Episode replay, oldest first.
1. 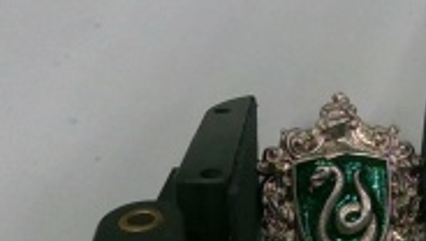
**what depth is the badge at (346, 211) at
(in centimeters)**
8.6

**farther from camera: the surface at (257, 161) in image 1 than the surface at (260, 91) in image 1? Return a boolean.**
false

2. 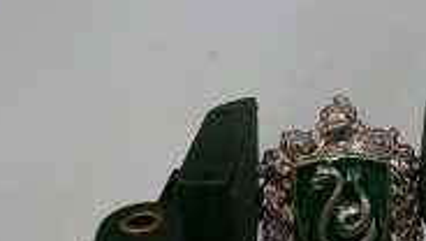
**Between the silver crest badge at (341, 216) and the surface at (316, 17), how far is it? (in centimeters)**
23.7

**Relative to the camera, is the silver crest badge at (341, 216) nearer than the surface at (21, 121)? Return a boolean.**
true

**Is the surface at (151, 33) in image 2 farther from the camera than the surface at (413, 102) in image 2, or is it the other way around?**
surface at (151, 33) in image 2

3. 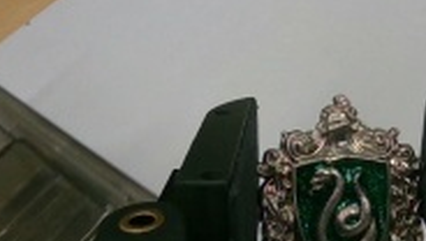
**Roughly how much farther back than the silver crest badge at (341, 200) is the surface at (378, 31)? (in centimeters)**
22.6

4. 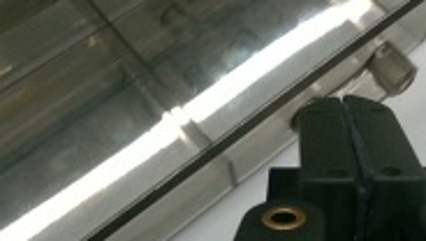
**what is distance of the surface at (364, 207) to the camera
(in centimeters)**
8.3

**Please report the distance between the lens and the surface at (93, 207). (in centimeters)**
21.2

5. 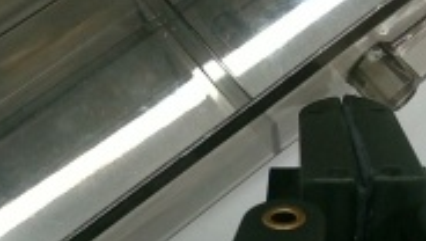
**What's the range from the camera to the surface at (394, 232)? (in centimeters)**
7.9

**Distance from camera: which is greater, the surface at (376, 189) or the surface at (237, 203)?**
surface at (237, 203)

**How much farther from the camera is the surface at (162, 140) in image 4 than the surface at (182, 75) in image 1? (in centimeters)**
9.2

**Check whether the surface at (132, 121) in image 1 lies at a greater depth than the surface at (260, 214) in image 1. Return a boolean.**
true

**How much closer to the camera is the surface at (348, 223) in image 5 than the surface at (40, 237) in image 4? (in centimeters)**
12.8

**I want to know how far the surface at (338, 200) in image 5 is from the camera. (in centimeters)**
8.0

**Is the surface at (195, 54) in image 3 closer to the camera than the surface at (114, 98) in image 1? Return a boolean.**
false

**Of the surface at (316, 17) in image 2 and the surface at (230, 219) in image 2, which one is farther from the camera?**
surface at (316, 17) in image 2

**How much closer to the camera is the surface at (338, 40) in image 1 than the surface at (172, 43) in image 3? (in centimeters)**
21.7

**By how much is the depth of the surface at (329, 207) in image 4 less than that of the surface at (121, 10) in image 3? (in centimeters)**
28.9

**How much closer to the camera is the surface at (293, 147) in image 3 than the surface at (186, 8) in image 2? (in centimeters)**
24.5

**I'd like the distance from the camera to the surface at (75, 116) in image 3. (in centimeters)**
32.7

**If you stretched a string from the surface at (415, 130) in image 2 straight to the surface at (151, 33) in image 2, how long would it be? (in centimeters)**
17.3

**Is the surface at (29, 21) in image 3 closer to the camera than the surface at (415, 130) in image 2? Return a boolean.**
false

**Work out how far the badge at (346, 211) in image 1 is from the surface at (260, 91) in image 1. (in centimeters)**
4.6

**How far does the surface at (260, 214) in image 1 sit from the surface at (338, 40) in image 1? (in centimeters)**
5.7

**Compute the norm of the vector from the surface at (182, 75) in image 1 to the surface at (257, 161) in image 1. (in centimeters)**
4.1

